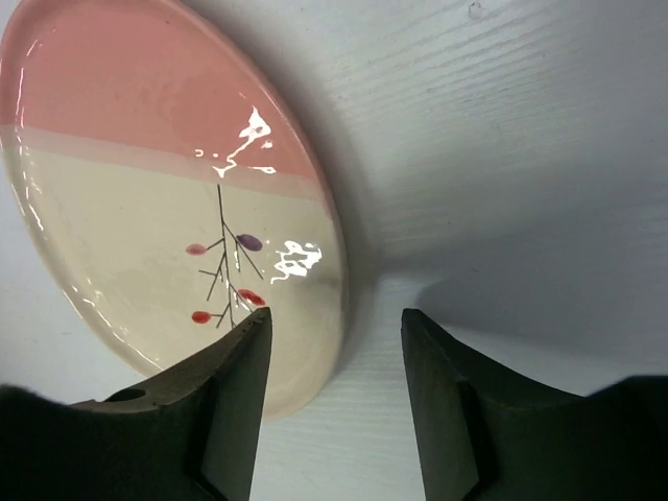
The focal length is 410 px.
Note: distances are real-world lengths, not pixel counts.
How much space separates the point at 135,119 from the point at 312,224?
0.09 meters

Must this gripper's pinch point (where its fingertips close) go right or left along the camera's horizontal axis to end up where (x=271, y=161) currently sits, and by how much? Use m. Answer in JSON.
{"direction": "left", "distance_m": 0.023}

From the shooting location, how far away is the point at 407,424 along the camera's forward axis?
0.603 feet

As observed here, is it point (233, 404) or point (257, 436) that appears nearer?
point (233, 404)

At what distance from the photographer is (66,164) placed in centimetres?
21.2

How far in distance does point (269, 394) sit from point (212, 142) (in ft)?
0.42

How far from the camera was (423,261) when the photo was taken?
0.481 ft

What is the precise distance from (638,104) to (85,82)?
21.0 cm

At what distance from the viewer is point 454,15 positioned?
0.11 m

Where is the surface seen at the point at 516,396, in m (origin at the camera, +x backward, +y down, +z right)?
(-0.069, 0.024, 0.030)

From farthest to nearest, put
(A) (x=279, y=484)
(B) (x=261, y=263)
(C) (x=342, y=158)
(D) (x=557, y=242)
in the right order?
(A) (x=279, y=484) → (B) (x=261, y=263) → (C) (x=342, y=158) → (D) (x=557, y=242)

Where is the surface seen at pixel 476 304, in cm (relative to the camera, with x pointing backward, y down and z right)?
(-14.4, 1.8, 4.8)

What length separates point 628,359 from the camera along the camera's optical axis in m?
0.13

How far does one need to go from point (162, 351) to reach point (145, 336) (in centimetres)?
1.6

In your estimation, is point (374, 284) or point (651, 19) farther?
point (374, 284)

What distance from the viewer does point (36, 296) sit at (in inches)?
12.09

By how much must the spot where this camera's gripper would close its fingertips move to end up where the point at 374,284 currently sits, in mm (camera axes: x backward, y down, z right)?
(-12, -11, 16)

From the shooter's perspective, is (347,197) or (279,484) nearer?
(347,197)

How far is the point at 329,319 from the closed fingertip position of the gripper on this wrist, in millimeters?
22

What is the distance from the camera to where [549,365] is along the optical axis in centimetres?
14.1

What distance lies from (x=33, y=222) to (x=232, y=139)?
16.8 centimetres

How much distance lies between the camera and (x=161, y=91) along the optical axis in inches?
6.46

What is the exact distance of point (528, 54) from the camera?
4.23 inches

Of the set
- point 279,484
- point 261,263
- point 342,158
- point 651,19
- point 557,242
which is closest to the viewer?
point 651,19

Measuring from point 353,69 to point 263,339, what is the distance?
0.09m

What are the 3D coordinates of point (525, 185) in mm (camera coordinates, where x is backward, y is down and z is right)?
(-121, -20, 55)

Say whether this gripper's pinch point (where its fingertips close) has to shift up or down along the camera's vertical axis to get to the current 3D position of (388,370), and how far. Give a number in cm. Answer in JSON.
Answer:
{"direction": "down", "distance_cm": 2.7}
